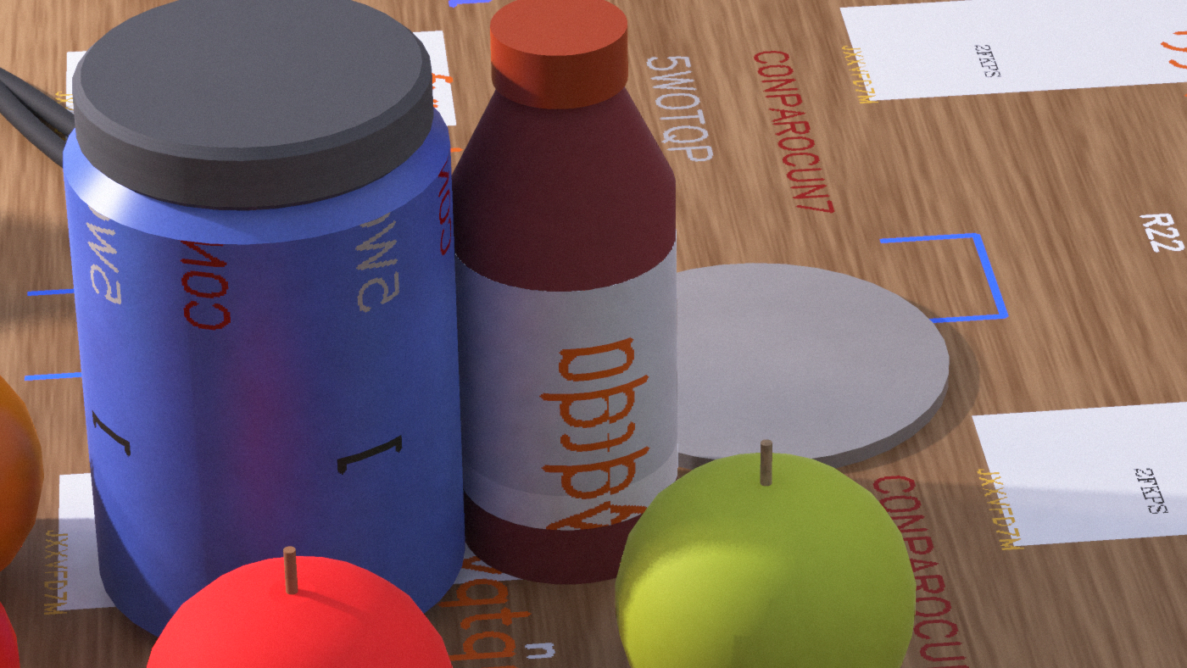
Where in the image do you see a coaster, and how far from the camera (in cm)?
[800,364], 105.3 cm

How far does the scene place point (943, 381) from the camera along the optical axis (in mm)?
1046

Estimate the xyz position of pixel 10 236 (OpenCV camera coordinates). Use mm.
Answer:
(-152, -26, 1122)

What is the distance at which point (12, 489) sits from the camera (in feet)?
3.135

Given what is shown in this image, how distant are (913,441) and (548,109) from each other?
15.1cm

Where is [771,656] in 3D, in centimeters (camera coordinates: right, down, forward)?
(3.7, 6.7, 89.2)

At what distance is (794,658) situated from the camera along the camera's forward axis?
0.893 metres

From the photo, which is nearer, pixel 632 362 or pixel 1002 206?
pixel 632 362

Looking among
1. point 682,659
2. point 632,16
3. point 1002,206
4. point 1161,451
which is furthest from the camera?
point 632,16

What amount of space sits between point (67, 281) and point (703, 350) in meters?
0.168

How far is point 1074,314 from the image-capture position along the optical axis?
1080mm

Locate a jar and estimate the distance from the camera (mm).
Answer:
[264,298], 900 mm

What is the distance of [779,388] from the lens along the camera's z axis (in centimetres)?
104.4

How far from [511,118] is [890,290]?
18.6 centimetres

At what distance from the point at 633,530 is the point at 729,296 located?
6.76 inches

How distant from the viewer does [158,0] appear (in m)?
1.238

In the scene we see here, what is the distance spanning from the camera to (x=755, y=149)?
1.156m

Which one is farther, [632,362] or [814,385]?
[814,385]

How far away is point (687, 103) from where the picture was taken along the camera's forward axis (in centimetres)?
117.9
